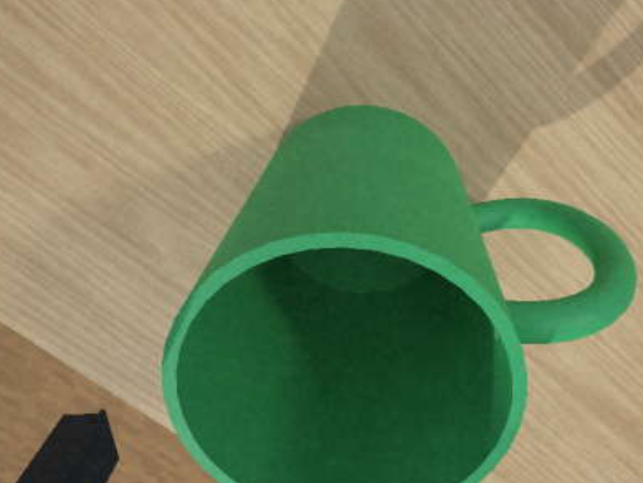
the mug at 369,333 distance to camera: 0.205 metres.
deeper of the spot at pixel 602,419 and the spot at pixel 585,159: The spot at pixel 602,419.
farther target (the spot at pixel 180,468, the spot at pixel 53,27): The spot at pixel 180,468.
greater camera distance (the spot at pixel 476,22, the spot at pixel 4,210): The spot at pixel 4,210.
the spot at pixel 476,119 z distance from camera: 0.204 metres.
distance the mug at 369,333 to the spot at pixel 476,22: 0.110 metres.
